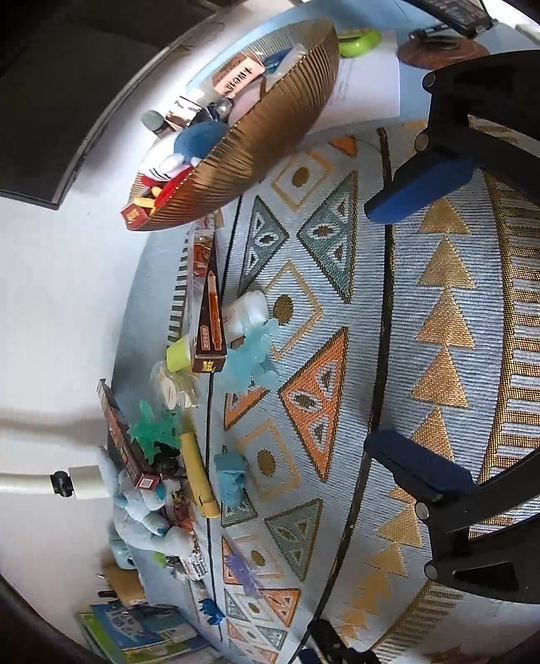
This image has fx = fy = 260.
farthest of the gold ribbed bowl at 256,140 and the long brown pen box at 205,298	the long brown pen box
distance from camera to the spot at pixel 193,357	0.133 m
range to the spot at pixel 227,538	0.166 m
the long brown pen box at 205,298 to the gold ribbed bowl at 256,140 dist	0.099 m
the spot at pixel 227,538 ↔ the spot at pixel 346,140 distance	0.334 m
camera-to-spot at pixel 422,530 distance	0.088 m
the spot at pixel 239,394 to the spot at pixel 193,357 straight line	0.052 m
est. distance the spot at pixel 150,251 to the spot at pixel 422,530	0.397 m
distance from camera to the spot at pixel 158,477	0.162 m
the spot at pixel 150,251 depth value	0.302 m
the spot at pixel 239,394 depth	0.172 m
